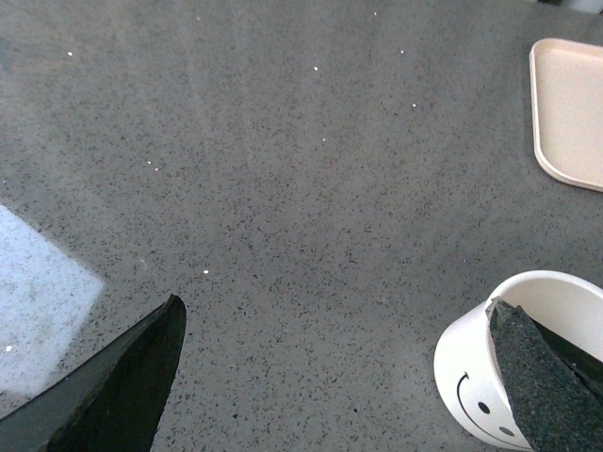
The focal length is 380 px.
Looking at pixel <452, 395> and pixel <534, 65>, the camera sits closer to pixel <452, 395>.
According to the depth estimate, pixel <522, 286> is 0.196 m from the camera.
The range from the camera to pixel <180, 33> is 0.424 m.
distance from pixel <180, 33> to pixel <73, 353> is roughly 0.354 m
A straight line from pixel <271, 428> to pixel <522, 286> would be 0.168 m long.
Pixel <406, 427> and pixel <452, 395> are 0.038 m apart.
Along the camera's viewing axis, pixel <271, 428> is 0.232 m out.
